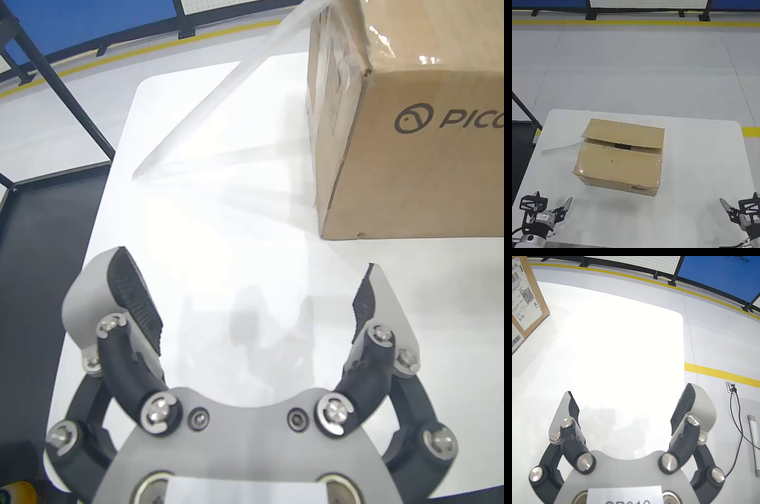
**Work out how far pixel (152,145) is from the box seen at (445,156). Report lengths in cm.**
They're about 35.3 centimeters apart.

**So how far is pixel (385,264) from pixel (356,19) (cm)?**
They're about 19.3 centimeters apart.

**Given 2 centimeters, is pixel (320,484) nearer the camera than that? Yes or no?**
no

**Please give distance of pixel (282,340) from pixel (235,304). Report lengths in cm.**
Best guess: 5.6 centimeters.

**Report the depth value at the box seen at (445,156). Report lengths in cm.**
About 14.9 centimeters.

